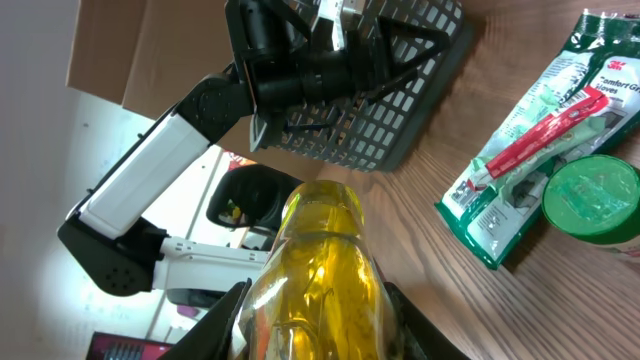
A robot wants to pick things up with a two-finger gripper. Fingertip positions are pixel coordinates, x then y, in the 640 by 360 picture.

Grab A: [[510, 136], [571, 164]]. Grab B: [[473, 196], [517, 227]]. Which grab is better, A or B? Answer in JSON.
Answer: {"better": "A", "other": "slips"}

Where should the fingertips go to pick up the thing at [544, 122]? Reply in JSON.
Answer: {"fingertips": [[511, 140], [571, 160]]}

